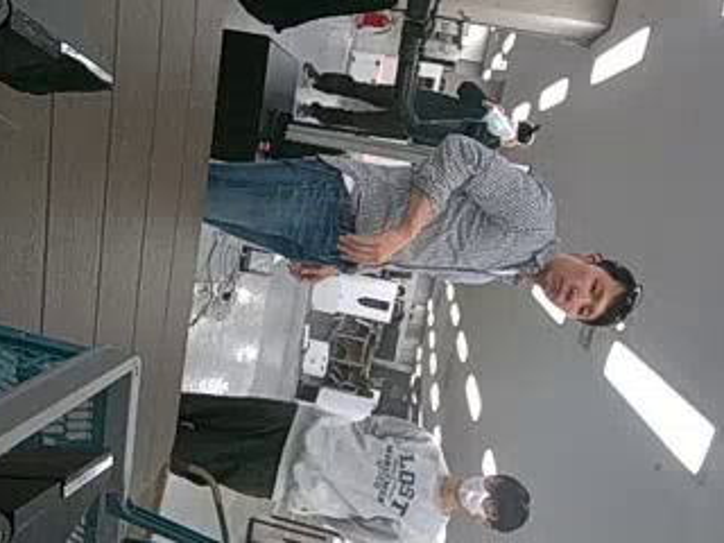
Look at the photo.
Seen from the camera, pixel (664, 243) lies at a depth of 2.94 metres.
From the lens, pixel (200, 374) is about 2.95 metres away.
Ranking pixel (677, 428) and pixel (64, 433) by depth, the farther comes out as pixel (677, 428).
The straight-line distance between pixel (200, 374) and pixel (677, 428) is 2.64 metres.
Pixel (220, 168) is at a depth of 1.20 metres.
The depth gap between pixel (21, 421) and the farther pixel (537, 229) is 0.96 metres.
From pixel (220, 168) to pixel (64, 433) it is 0.92 metres.
